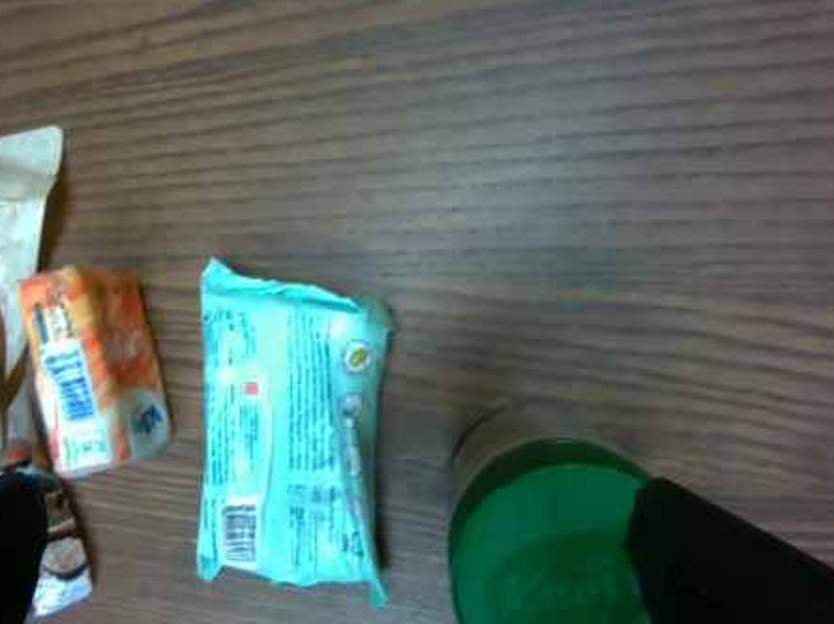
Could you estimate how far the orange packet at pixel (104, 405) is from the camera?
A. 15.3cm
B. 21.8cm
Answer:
B
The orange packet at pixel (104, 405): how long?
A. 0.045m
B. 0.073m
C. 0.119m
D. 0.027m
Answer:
B
